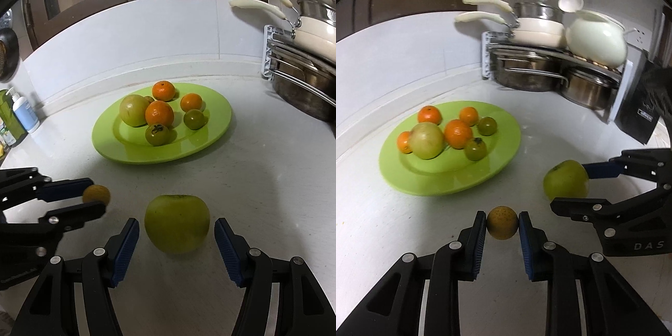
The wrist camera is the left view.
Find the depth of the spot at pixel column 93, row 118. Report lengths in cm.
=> About 30.7 cm from the camera.
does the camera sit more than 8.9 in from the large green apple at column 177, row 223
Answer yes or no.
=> no
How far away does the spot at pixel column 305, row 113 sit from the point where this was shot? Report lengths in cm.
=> The camera is 22.3 cm from the spot at pixel column 305, row 113.
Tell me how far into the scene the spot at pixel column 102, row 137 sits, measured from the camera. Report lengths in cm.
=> Its depth is about 22.3 cm.
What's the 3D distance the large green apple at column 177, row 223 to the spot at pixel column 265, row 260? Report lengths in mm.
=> About 59 mm.
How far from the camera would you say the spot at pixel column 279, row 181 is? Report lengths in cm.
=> That's 14.8 cm.
